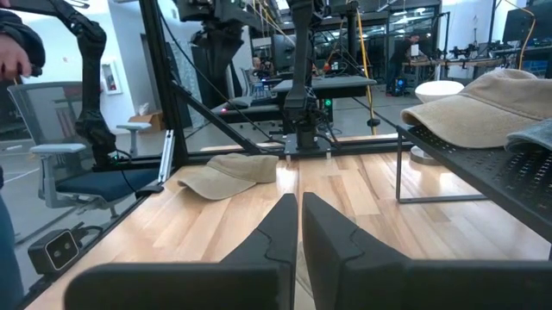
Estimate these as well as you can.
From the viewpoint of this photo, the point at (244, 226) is 47 cm away.
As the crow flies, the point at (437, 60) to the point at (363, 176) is 425 cm.
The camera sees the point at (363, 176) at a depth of 61 cm.
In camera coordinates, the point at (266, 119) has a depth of 126 cm.
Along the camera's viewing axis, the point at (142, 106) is 463 cm out.
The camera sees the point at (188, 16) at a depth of 48 cm.
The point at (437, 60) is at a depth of 397 cm.
